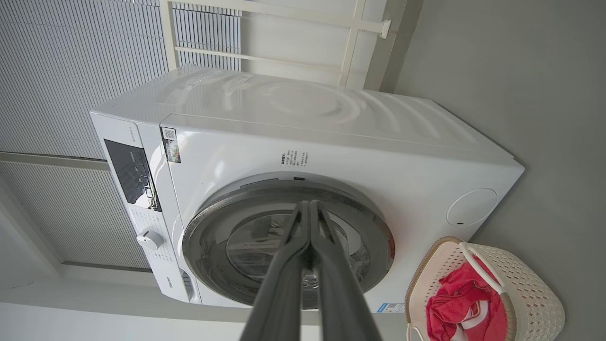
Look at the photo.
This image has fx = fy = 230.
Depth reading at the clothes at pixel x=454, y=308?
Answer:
roughly 48.9 cm
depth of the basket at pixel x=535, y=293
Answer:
roughly 35.8 cm
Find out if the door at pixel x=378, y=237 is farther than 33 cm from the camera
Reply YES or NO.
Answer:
YES
